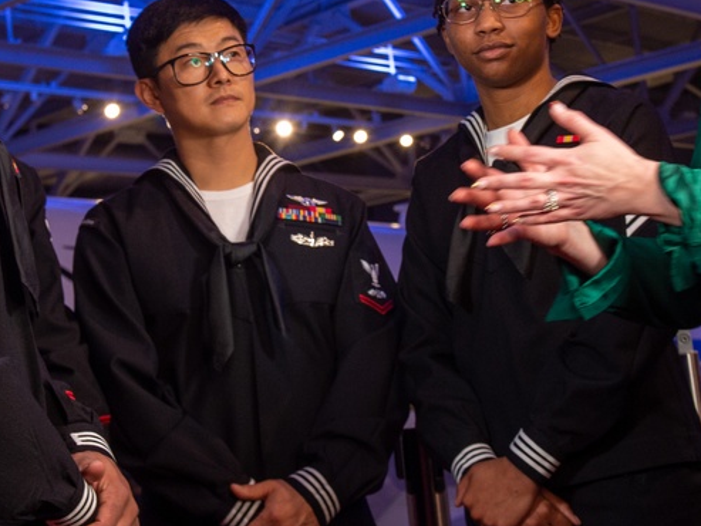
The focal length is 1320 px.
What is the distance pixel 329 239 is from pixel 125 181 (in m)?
17.6

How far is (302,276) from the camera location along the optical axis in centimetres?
304

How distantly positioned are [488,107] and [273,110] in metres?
13.3

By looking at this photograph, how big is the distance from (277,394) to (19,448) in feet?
4.06

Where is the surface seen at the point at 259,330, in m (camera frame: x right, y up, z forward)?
(-0.20, -0.15, 2.98)

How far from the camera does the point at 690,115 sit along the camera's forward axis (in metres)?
18.5

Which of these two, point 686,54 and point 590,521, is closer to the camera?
point 590,521

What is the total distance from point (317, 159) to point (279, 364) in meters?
15.9

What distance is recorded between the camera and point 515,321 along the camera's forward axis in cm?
274

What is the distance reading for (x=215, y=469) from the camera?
2.75 m

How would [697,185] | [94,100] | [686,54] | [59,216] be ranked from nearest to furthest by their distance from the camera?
1. [697,185]
2. [59,216]
3. [686,54]
4. [94,100]

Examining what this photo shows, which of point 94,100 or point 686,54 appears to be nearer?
point 686,54

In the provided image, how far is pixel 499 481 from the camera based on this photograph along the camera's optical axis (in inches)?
103

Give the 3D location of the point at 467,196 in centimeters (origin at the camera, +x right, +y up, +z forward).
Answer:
(14, 8, 163)

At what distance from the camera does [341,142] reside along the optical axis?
17880mm

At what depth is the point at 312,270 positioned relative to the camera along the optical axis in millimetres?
3054

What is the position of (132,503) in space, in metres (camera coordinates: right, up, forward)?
(-0.35, -0.39, 2.16)

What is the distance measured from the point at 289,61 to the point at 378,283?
9.71m

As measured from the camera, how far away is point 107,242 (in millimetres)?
3030

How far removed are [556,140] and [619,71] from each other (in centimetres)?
1101

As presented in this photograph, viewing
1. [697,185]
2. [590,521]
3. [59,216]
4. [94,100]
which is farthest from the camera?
[94,100]

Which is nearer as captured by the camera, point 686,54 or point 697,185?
point 697,185

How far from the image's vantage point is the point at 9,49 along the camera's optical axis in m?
11.6
